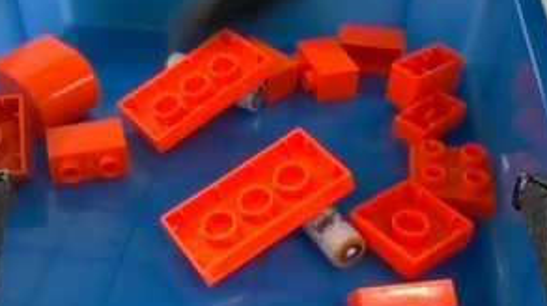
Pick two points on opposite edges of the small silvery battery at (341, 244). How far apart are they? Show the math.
Actual size ≈ 2.0 cm
Endpoints: (316, 216), (356, 261)
Size in pixels = √((356 - 316)² + (261 - 216)²) = 60 px
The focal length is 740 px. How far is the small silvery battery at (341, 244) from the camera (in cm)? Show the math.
Depth = focal length × actual size / size in pixels = 740 × 2.0 / 60 = 24.7 cm
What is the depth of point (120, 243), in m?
0.27
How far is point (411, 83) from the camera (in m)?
0.31
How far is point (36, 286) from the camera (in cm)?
25.1
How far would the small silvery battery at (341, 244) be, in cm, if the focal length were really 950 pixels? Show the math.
Depth = focal length × actual size / size in pixels = 950 × 2.0 / 60 = 31.7 cm
